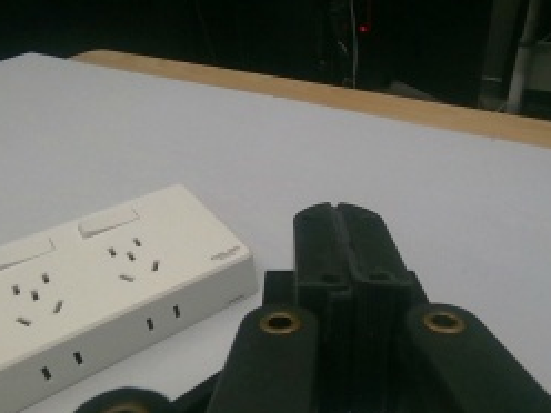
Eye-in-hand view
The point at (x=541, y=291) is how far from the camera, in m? Approximately 0.236 m.
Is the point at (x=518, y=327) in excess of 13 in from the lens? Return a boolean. False
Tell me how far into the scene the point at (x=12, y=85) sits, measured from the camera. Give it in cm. Its depth is about 54.2 cm.
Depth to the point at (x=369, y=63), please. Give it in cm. It's 218.4 cm away.
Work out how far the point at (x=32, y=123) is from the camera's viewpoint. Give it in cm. About 44.8 cm.
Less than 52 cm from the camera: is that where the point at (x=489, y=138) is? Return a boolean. True
